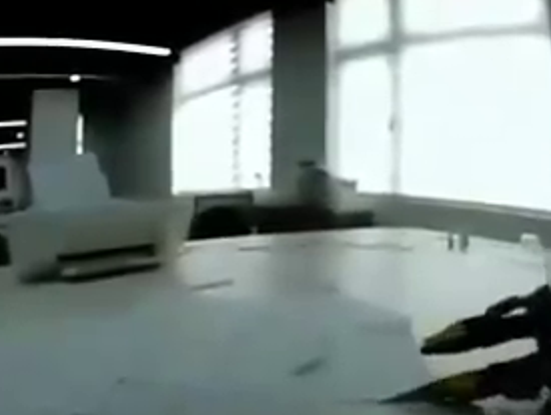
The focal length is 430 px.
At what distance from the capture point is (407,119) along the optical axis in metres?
2.75

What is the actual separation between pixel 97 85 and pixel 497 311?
700.2 centimetres

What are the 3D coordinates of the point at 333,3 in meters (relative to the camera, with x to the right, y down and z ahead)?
(0.470, -1.721, 3.201)

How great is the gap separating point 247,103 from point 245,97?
0.230ft

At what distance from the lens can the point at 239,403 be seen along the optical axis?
30.7cm

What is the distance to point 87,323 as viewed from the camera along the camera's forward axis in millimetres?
505

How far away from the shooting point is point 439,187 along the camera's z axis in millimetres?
2577

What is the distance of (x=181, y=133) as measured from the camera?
4.85m

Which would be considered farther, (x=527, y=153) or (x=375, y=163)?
(x=375, y=163)

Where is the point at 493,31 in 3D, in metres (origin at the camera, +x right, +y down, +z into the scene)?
(1.325, -1.186, 2.244)

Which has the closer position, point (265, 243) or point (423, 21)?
point (265, 243)

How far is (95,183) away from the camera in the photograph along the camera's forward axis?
44.95 inches

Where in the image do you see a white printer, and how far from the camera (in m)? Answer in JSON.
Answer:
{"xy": [91, 237], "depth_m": 0.885}

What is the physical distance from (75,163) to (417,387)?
1100 mm

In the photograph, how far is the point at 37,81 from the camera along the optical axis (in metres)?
5.16

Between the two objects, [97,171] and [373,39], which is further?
[373,39]

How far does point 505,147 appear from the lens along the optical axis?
7.337 feet

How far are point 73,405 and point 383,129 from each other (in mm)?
2860
